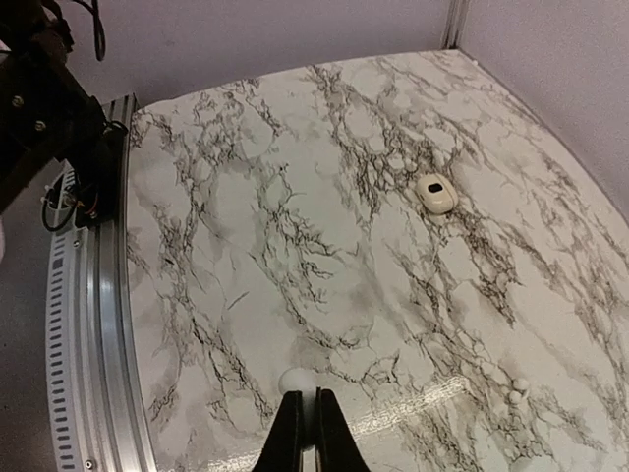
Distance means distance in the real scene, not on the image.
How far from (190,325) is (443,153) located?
396mm

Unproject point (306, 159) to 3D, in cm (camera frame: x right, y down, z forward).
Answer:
(0.0, -9.8, 44.4)

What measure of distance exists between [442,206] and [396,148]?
12.1cm

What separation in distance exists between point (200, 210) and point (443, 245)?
29.1 cm

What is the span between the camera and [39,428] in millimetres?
251

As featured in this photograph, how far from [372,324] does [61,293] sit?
1.216 ft

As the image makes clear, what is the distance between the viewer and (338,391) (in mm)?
284

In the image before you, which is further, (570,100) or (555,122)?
(555,122)

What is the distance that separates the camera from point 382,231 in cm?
37.8

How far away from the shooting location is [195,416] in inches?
10.69

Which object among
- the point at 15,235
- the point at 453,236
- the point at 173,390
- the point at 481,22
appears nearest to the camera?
the point at 173,390

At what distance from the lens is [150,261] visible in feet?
1.197

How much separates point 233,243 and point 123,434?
0.785 feet

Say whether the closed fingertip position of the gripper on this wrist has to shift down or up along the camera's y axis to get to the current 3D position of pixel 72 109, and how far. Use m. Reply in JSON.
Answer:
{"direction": "up", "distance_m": 0.130}

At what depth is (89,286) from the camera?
34.8 cm

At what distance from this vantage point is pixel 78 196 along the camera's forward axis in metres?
0.400

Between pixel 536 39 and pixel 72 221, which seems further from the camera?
pixel 536 39

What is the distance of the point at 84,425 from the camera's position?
0.259 metres

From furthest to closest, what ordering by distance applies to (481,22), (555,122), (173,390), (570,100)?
(481,22), (555,122), (570,100), (173,390)

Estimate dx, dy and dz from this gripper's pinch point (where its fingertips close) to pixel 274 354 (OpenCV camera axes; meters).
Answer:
(-0.031, 0.062, 0.212)

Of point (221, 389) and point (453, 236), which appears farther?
point (453, 236)

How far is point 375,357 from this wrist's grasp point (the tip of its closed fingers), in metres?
0.227

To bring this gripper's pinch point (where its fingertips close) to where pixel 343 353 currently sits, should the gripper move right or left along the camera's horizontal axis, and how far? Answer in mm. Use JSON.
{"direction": "right", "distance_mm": 34}

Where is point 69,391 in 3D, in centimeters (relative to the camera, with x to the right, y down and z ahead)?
(-25.7, 17.1, 27.8)

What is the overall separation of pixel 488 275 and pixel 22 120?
430mm

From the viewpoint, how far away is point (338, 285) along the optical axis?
1.127 feet

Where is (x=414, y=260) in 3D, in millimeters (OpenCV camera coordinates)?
(118, 29, 357)
